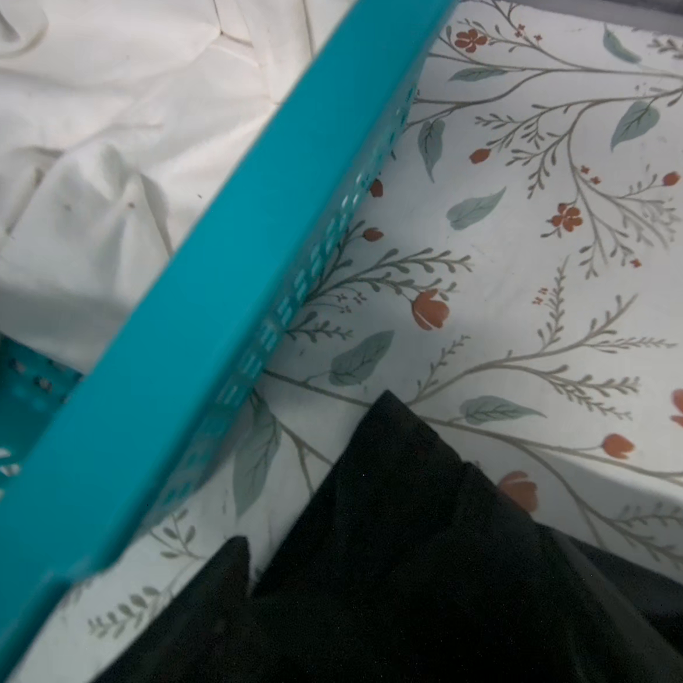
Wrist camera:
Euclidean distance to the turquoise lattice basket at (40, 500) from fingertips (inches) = 2.7
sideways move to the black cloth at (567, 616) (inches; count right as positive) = 1.5
